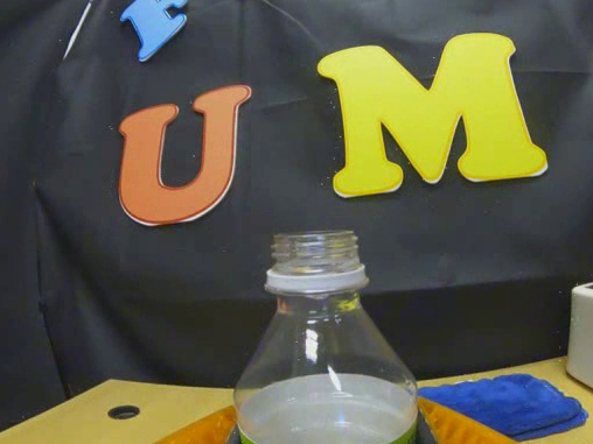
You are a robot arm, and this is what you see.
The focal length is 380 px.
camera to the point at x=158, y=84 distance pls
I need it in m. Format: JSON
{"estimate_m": 0.738}
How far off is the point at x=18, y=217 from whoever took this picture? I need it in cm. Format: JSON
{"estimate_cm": 69.9}
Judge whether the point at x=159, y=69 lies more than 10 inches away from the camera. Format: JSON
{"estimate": true}
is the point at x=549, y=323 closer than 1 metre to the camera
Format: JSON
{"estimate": true}
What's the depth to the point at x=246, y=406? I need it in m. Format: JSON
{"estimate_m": 0.098}
